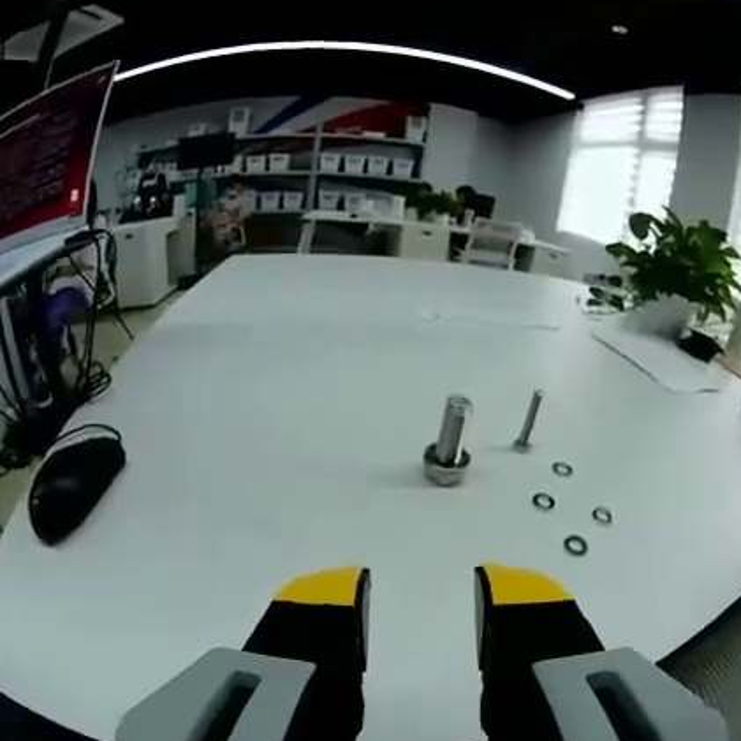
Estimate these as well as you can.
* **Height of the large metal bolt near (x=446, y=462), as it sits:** 6.7 cm
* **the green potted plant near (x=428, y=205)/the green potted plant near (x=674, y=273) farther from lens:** the green potted plant near (x=428, y=205)
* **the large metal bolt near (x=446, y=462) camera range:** 28.3 cm
